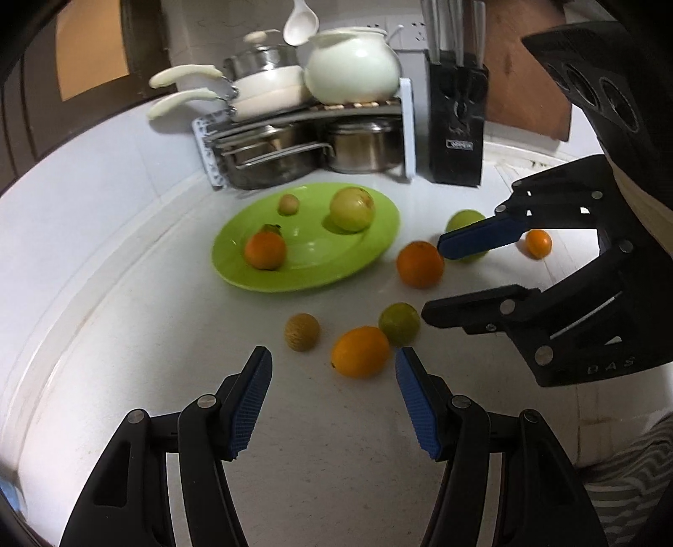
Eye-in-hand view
I need the actual distance from the black knife block seen at (456,126) to the pot rack seen at (311,139), not the on-screen one. Roughly is fine. Tell me briefly. Approximately 26 centimetres.
Please report the distance between the lens and the orange fruit seen at (360,351). Roughly is fine. Answer in a sentence. The depth is 15 centimetres.
How far is the black knife block seen at (456,126) from me, looking through this camera? Roughly is fine. Tell me briefly. Estimated at 30 centimetres.
The white pot seen at (351,67) is how far from the camera? Roughly is fine. Tell me briefly. Looks like 26 centimetres.
Are the camera and the spot at pixel (202,141) separated by more than 90 centimetres? no
What is the Euclidean distance between the small orange seen at (538,242) and the small brown fruit seen at (288,204)? Roughly is fine. Tell me briefly. Approximately 30 centimetres.
How far back from the lens is the spot at pixel (395,221)? Roughly is fine. Answer in a sentence. The spot at pixel (395,221) sits about 27 centimetres away.
Compute the depth difference, the pot rack seen at (311,139) minus the small brown fruit seen at (288,204). Roughly is fine. Tell me briefly. Something like 10 centimetres.
